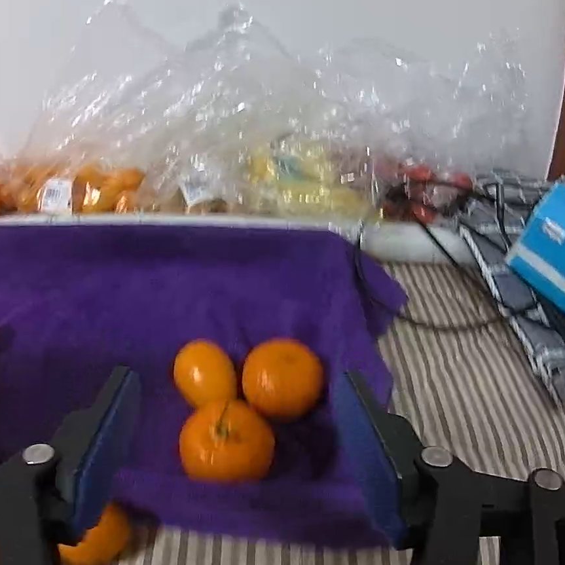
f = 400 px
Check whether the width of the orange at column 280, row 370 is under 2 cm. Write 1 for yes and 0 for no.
0
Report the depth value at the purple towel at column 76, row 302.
about 29.3 cm
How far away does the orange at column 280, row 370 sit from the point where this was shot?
about 19.7 cm
